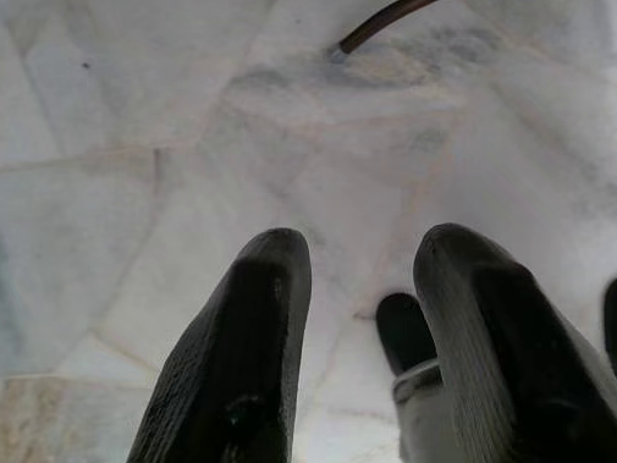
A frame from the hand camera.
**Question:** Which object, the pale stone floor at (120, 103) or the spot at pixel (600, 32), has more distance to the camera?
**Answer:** the pale stone floor at (120, 103)

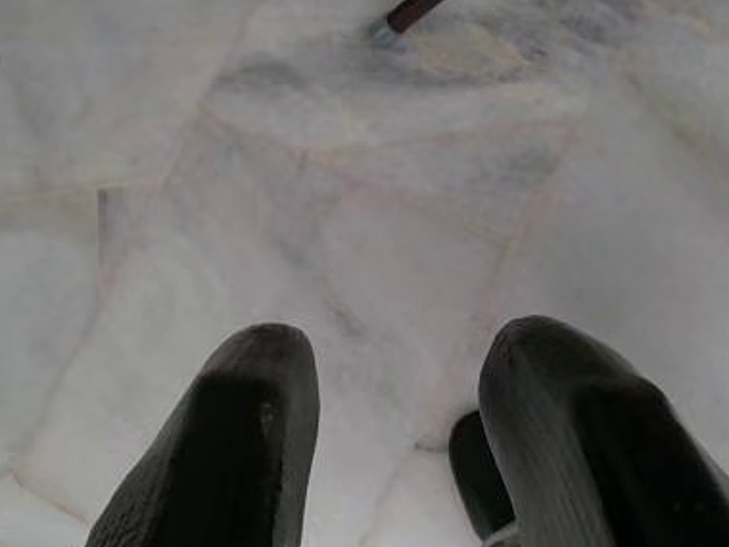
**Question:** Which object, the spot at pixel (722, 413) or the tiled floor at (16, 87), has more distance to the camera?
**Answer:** the tiled floor at (16, 87)

